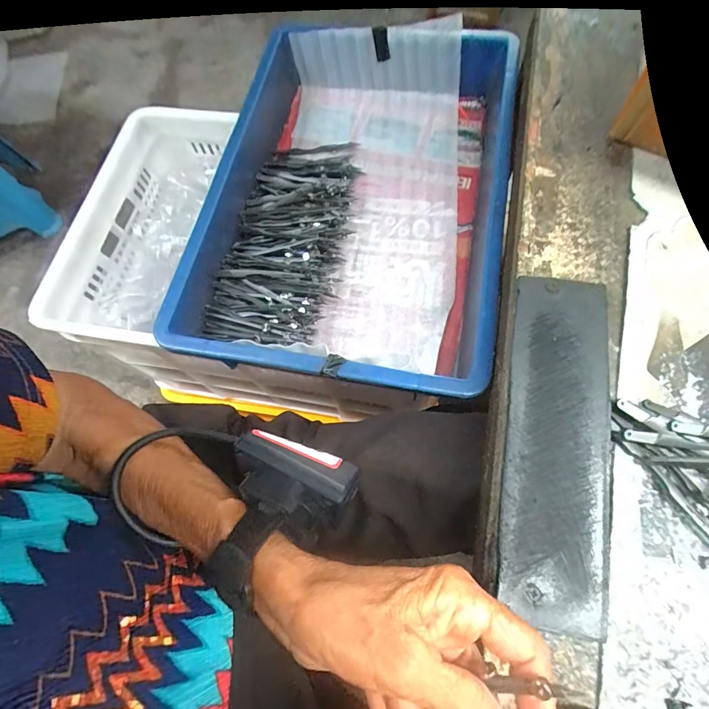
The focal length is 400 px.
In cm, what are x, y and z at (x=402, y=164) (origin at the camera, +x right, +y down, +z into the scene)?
(5.6, -22.3, 46.9)

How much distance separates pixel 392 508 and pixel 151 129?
1.837ft

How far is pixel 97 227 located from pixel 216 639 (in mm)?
506

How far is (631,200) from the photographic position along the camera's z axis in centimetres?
30.9

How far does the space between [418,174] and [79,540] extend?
0.452 m

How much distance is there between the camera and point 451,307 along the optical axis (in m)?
0.407

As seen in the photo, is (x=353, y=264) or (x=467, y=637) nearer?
(x=467, y=637)

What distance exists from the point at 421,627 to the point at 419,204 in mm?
406

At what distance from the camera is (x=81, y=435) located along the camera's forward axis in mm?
239

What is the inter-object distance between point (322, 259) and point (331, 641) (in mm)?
321

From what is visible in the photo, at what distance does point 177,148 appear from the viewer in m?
0.548

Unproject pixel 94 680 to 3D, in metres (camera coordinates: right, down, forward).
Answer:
(-0.128, 0.160, 0.196)

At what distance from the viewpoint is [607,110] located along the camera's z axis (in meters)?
0.336

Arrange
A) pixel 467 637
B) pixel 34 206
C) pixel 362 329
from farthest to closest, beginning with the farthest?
pixel 34 206 > pixel 362 329 > pixel 467 637

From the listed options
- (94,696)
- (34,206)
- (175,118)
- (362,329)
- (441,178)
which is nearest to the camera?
(94,696)

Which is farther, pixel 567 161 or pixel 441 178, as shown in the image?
pixel 441 178

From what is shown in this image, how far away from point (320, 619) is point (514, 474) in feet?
0.450

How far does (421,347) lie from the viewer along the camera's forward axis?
0.394m

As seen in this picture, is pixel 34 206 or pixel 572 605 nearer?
pixel 572 605

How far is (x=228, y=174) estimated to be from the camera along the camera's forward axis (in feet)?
1.335

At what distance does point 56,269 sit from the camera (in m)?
0.479

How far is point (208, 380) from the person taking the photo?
577 mm

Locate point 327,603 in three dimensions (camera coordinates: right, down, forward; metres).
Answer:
(-0.011, 0.105, 0.168)
